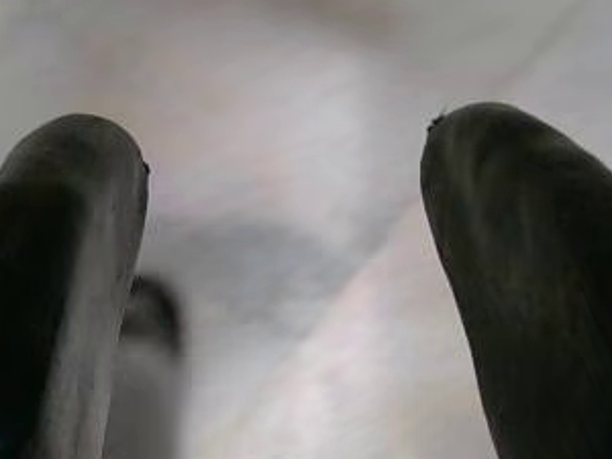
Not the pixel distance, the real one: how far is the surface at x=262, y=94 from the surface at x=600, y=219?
567 millimetres
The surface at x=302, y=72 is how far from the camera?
628 millimetres
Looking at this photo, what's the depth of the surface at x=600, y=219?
73 millimetres
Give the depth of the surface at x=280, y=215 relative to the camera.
635 millimetres
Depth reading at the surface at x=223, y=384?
646 millimetres
